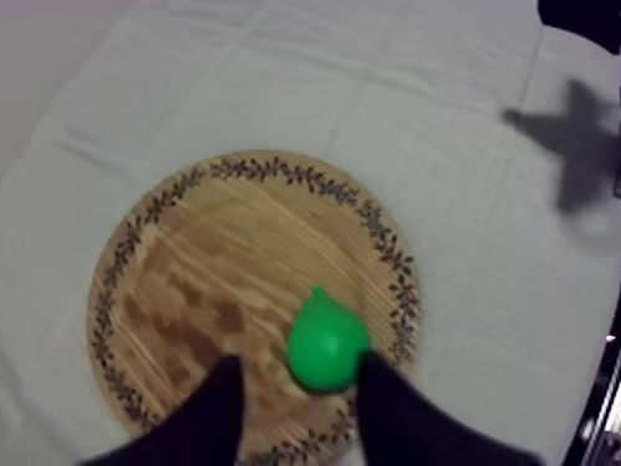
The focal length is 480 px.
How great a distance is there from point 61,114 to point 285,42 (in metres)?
0.311

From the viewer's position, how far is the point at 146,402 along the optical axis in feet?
1.424

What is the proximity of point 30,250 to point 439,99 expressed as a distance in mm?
522

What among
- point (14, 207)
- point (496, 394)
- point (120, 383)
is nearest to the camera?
point (496, 394)

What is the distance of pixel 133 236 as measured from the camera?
494 mm

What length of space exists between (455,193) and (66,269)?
1.443 ft

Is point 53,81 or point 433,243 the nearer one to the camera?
point 433,243

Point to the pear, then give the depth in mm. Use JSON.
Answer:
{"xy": [327, 348], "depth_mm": 392}

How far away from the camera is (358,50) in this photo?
0.540m

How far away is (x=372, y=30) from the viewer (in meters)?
0.547

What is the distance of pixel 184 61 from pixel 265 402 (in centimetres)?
43.6

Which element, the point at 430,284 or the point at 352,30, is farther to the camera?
the point at 352,30

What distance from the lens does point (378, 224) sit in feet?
1.472

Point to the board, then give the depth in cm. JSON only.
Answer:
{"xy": [196, 273], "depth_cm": 47.1}

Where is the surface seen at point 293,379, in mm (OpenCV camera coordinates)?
(-15, 134, 425)

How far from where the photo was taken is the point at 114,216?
1.732 feet

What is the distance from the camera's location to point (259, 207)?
480 mm

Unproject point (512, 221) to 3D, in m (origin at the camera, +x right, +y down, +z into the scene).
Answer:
(0.192, -0.011, 0.428)

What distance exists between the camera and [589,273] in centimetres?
39.9
